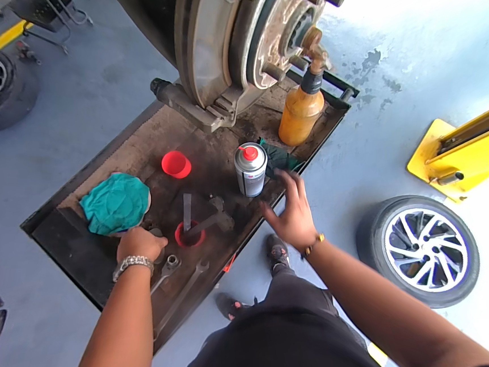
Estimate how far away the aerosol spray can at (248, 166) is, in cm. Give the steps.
Edge pixels: (250, 142), (250, 197)
Physical size: about 12.6 cm
Size in the image = 197 - 142 = 55 px
Focal length: about 230 px
Distance from the camera = focal length * physical size / size in the image = 230 * 12.6 / 55 = 52.7 cm
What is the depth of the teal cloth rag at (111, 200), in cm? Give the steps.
Edge pixels: (79, 203), (151, 203)
Physical size: about 19.4 cm
Size in the image = 151 - 79 = 72 px
Distance from the camera = focal length * physical size / size in the image = 230 * 19.4 / 72 = 62.0 cm
